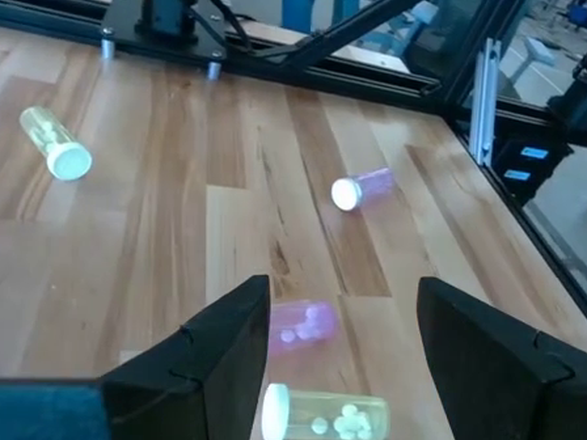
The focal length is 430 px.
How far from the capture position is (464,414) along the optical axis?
0.081 m

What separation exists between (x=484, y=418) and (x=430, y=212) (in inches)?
13.16

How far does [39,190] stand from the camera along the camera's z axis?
286 mm

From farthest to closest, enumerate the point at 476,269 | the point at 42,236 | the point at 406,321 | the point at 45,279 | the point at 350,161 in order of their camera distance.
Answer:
1. the point at 350,161
2. the point at 476,269
3. the point at 406,321
4. the point at 42,236
5. the point at 45,279

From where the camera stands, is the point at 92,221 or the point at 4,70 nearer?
the point at 92,221

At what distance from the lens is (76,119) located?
35.0 centimetres

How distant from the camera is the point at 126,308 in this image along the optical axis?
0.240 m

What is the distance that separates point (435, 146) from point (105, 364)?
0.415m

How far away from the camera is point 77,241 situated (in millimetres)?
265

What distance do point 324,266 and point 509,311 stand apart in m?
0.153

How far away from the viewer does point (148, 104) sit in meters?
0.394

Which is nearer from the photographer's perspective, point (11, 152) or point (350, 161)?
point (11, 152)

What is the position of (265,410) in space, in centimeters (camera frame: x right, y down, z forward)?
(-1.4, 9.5, 21.2)

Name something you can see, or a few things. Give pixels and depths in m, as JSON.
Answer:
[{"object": "yellow bottle", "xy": [324, 414], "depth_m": 0.211}, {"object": "pink bottle", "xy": [304, 321], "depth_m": 0.243}]

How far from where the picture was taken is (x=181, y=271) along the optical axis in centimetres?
26.9

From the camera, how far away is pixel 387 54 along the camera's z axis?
0.679 metres

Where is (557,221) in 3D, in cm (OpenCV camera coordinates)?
(138.6, 1.0, 214.9)

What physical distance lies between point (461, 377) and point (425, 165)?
39.7cm
